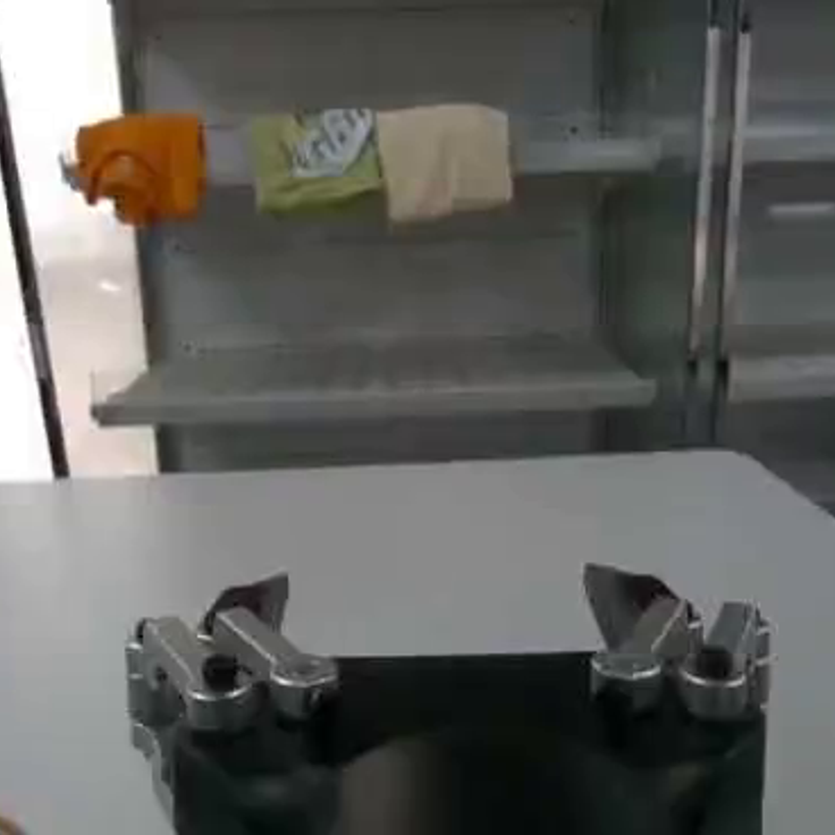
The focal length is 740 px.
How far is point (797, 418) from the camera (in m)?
1.575
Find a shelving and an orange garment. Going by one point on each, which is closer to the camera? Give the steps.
Shelving: at (418, 377), depth ≈ 123.5 cm
Orange garment: at (139, 153), depth ≈ 105.5 cm
Comparison: 105.5 < 123.5
Closer: orange garment
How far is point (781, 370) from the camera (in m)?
1.211
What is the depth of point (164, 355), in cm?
151.0
